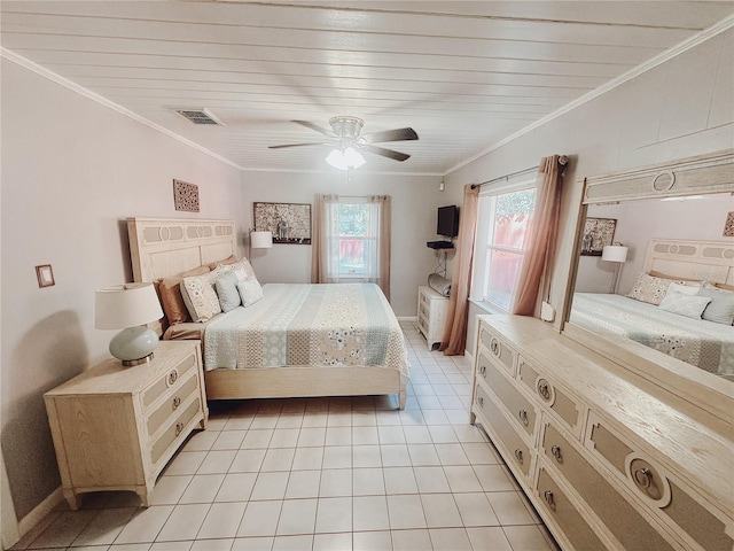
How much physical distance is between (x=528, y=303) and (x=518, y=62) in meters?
1.59

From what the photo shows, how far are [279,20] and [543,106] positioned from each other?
5.55 feet

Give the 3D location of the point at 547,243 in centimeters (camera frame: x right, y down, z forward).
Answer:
(129, -23, 209)

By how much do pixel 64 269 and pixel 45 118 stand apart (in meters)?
0.81

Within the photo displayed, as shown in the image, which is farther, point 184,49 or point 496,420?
point 496,420

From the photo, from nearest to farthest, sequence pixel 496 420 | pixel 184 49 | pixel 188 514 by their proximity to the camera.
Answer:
pixel 184 49, pixel 188 514, pixel 496 420

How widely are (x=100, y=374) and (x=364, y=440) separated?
1.70 m

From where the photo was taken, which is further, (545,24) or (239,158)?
(239,158)

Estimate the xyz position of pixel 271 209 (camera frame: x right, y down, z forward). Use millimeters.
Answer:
(-1458, -1004, 4453)

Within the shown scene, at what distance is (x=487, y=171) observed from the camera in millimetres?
3070

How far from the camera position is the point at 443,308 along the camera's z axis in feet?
12.2

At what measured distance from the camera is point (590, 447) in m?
1.21

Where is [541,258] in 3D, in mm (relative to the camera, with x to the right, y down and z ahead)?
(1268, -121, 2121)

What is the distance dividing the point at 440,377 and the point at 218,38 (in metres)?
3.12

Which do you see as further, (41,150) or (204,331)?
(204,331)

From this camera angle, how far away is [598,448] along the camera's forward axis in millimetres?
1177

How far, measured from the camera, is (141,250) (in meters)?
2.19

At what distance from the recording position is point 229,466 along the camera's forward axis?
1921 millimetres

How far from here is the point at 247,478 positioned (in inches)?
72.1

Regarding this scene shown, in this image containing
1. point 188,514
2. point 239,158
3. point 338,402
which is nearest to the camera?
point 188,514

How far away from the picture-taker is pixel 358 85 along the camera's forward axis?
1674 mm

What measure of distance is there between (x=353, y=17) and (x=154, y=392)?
2.08 m

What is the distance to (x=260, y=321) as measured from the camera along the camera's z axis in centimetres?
247
